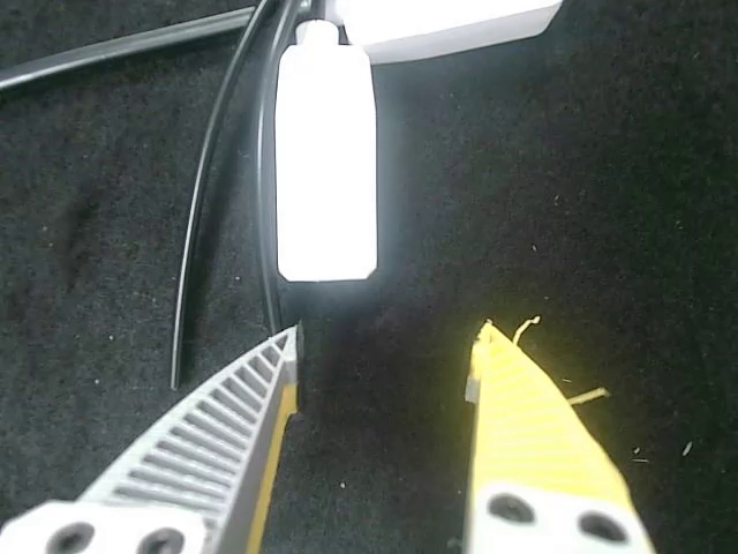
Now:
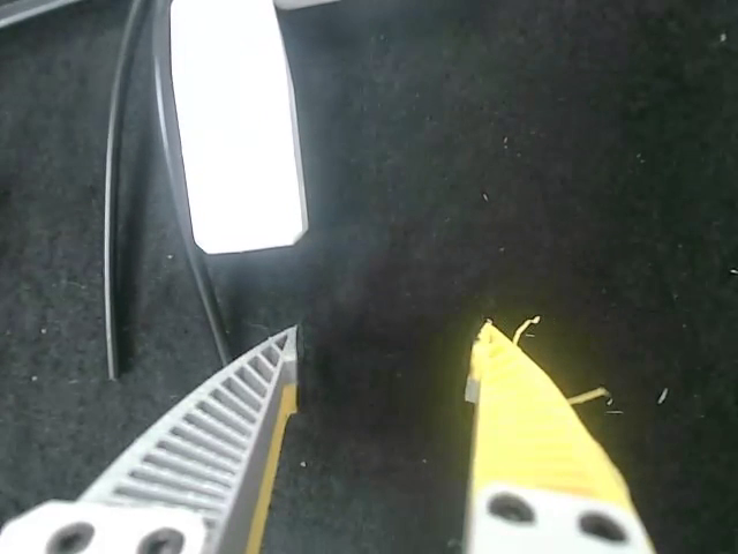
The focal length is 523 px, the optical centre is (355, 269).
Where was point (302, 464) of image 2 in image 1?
[342, 486]
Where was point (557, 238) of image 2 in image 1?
[599, 291]
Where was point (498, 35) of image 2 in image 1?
[558, 103]
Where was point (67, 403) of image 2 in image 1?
[125, 408]
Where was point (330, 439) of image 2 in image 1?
[370, 463]
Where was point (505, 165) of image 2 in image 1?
[555, 220]
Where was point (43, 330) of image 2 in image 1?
[110, 337]
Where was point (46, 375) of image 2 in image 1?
[108, 380]
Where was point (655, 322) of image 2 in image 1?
[685, 378]
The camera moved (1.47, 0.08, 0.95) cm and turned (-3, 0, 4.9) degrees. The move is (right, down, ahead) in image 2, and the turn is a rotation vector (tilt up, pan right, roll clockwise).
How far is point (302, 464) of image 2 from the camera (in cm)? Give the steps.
Same point in image 1: (342, 486)
Lens distortion: small
Without the rotation = (342, 486) rotated by (3, 0, -4.9) degrees = (359, 455)
Shift in x = 359 − 302 = 57 px
Pixels from centre = 359 − 355 = 4 px
Depth = (focal length × move right − pixels from centre × move ahead) / shift = (523 × 1.47 − 4 × 0.95) / 57 = (768.81 − 3.8) / 57 = 765.01 / 57 = 13.4 cm
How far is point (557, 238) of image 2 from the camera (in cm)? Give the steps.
Same point in image 1: (599, 291)
Lens distortion: small
Without the rotation = (599, 291) rotated by (3, 0, -4.9) degrees = (599, 243)
Shift in x = 599 − 557 = 42 px
Pixels from centre = 599 − 355 = 244 px
Depth = (focal length × move right − pixels from centre × move ahead) / shift = (523 × 1.47 − 244 × 0.95) / 42 = (768.81 − 231.8) / 42 = 537.01 / 42 = 12.8 cm
